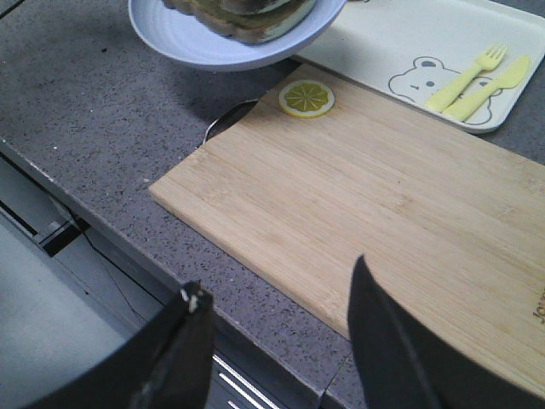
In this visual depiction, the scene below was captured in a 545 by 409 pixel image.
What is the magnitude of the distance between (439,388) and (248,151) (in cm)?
34.1

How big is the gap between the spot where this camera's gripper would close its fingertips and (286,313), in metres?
0.203

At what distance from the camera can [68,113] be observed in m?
0.453

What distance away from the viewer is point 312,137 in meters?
0.407

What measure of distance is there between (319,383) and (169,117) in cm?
30.2

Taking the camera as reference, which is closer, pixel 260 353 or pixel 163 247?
pixel 260 353

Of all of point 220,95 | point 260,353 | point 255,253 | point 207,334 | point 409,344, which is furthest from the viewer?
point 220,95

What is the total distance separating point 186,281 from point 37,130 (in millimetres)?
245

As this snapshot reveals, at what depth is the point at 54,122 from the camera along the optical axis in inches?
17.52

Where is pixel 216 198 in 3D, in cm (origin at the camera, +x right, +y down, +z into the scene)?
(-4.6, 0.4, 36.0)

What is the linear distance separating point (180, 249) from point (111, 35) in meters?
0.349

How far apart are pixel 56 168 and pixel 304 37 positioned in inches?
10.34

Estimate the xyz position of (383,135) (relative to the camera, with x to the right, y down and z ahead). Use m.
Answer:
(0.111, -0.058, 0.409)

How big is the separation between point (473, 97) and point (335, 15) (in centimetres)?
18.8

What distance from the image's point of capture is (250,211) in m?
0.352

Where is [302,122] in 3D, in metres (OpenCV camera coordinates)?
(0.033, -0.073, 0.421)

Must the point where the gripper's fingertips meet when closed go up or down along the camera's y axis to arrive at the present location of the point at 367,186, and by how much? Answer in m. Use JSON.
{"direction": "up", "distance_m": 0.039}

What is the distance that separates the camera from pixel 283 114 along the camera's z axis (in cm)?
42.8

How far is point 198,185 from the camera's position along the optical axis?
14.56 inches

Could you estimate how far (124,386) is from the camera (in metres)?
0.067

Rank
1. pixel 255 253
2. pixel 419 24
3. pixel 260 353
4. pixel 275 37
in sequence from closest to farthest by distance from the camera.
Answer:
pixel 260 353 → pixel 255 253 → pixel 275 37 → pixel 419 24

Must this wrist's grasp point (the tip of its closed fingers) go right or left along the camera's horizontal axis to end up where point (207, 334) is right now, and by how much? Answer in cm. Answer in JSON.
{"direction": "left", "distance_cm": 1.8}

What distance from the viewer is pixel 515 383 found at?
0.868 ft

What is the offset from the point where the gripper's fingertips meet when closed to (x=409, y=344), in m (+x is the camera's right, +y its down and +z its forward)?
(0.023, -0.004, -0.039)

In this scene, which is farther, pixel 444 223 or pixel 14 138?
pixel 14 138

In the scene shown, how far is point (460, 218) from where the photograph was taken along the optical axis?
1.131ft

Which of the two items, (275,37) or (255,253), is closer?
(255,253)
